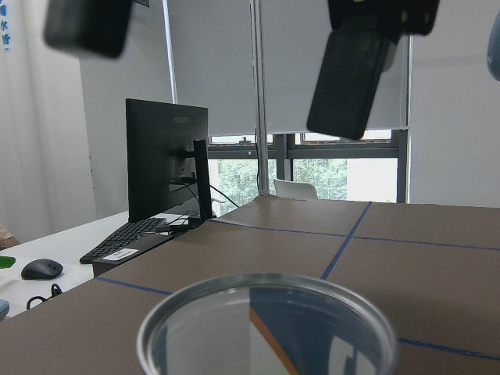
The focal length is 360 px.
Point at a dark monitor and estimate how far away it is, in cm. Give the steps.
Location: (167, 134)
Edges: (166, 103), (170, 208)
Span in the image = sqrt((170 - 166)**2 + (208 - 103)**2) = 105 px
Actual span ~ 30.9 cm
Distance = focal length * actual span / span in the image = 360 * 30.9 / 105 = 105.9 cm
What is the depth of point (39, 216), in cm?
226.4
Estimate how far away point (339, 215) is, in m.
1.050
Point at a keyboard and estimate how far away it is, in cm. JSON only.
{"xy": [129, 232], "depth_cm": 126.2}
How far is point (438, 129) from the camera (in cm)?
209.0
